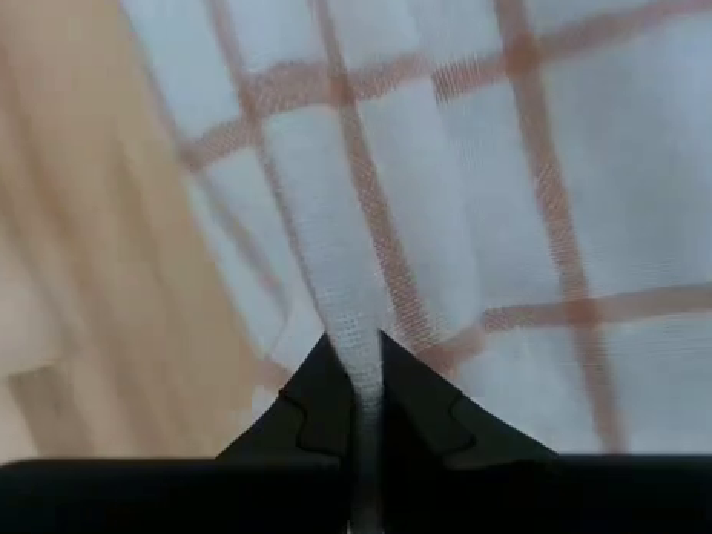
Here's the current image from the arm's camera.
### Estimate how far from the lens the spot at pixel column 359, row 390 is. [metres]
approx. 0.083 metres

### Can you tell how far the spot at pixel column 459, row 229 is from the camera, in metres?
approx. 0.139 metres

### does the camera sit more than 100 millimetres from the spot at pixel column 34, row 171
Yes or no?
yes

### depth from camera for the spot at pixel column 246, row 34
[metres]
approx. 0.136 metres

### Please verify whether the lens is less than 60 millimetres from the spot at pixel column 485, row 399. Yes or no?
no

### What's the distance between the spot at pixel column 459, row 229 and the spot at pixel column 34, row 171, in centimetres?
approx. 14.1 centimetres

